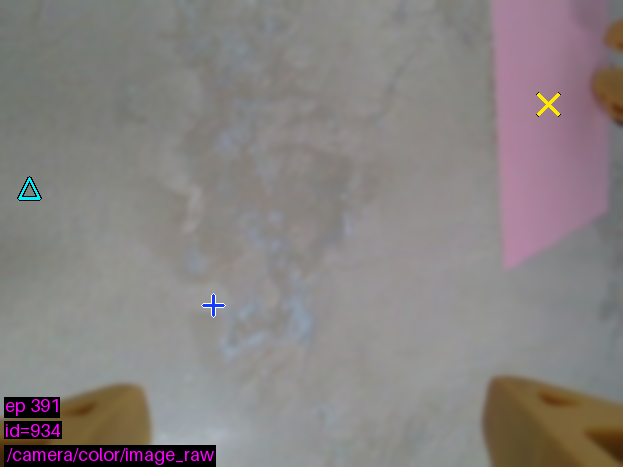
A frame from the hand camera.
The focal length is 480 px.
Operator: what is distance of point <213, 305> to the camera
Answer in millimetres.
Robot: 157 millimeters
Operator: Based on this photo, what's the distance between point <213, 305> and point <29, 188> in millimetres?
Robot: 65 millimeters
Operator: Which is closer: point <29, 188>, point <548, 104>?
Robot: point <29, 188>
